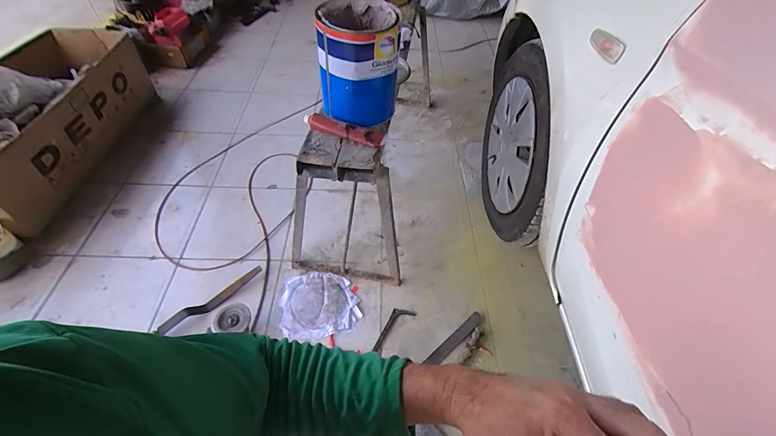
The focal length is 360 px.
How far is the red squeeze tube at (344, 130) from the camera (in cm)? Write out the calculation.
Edge pixels: (304, 118), (383, 141)
Real size ≈ 17.4 cm
Size in pixels = √((383 − 304)² + (141 − 118)²) = 82 px
Depth = focal length × real size / size in pixels = 360 × 17.4 / 82 = 76.4 cm
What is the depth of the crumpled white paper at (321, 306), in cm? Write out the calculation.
Edge pixels: (279, 306), (358, 306)
Real size ≈ 22.0 cm
Size in pixels = 358 − 279 = 79 px
Depth = focal length × real size / size in pixels = 360 × 22.0 / 79 = 100.3 cm
